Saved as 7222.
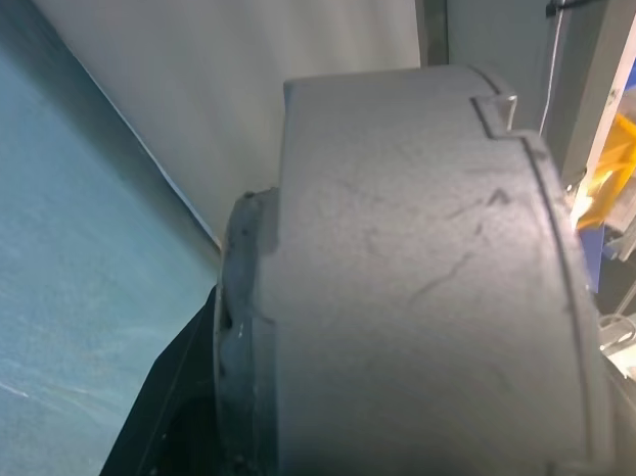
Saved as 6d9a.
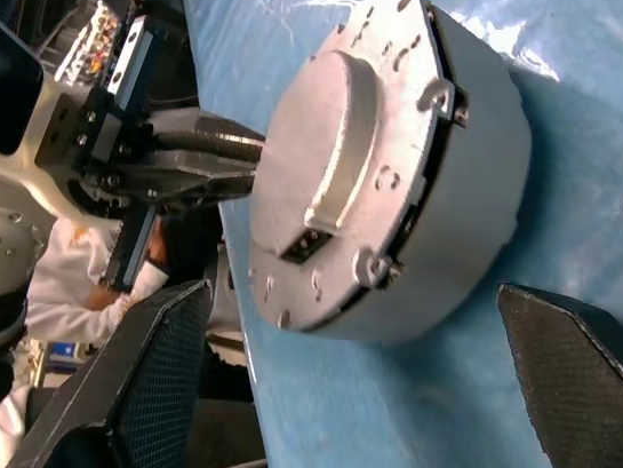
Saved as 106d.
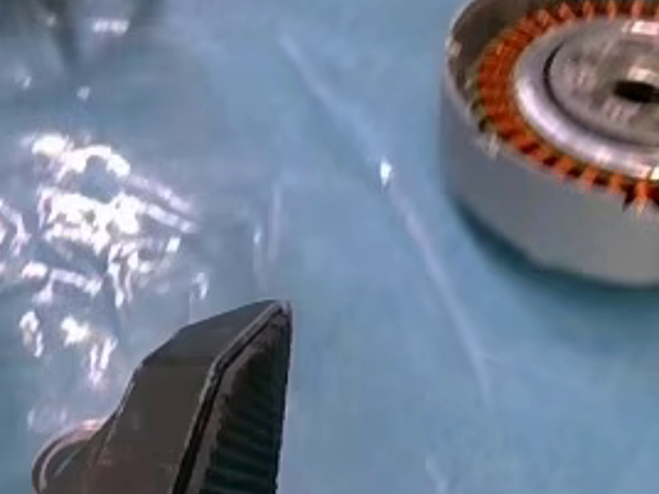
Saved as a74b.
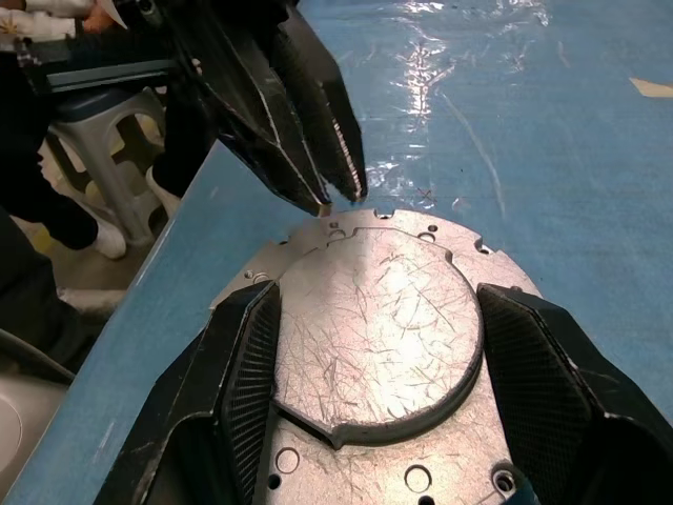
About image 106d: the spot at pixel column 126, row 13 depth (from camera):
289 mm.
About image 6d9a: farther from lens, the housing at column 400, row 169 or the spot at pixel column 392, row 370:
The spot at pixel column 392, row 370.
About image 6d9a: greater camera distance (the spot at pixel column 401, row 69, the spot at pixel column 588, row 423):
The spot at pixel column 401, row 69.
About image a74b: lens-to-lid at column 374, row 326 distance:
96 mm.
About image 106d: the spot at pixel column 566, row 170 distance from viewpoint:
202 mm.
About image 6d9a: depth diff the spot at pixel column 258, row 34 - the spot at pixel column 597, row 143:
213 mm.
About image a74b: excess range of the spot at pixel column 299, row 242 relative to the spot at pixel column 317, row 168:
27 mm.
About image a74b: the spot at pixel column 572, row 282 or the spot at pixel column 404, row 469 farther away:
The spot at pixel column 572, row 282.
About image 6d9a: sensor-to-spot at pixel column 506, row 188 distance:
94 mm.
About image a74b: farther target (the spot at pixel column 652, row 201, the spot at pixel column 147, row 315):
The spot at pixel column 652, row 201.
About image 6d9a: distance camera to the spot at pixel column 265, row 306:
125 mm.
